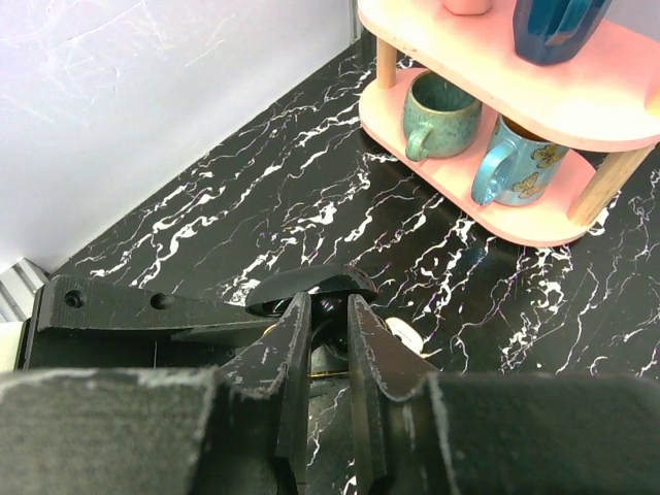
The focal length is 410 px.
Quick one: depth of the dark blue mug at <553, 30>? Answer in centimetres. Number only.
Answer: 35.7
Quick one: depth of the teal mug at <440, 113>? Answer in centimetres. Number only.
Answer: 49.2
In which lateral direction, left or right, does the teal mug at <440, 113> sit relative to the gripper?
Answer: right
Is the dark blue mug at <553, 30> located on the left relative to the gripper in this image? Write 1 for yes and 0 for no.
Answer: 0
